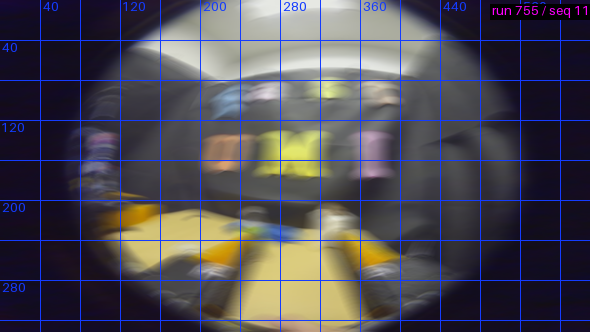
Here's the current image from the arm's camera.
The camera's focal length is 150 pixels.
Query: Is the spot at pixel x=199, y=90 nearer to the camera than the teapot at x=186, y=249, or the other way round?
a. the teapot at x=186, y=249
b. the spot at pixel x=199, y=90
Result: a
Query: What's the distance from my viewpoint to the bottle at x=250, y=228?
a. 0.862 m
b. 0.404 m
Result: b
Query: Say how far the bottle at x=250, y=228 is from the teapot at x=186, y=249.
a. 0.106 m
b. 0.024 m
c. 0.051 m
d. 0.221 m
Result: d
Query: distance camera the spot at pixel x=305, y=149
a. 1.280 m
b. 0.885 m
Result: b
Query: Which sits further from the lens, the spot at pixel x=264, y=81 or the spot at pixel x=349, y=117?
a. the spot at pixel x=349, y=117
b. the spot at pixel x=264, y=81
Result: b
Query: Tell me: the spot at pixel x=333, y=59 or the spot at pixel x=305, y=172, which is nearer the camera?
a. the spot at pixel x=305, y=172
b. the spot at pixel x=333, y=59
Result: a
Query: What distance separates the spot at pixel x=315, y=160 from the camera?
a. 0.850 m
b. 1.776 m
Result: a
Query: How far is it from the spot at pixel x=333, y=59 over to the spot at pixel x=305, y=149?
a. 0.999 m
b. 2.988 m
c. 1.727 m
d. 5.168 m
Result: c
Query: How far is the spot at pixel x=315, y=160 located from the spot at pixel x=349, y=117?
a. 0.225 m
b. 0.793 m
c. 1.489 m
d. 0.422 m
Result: d
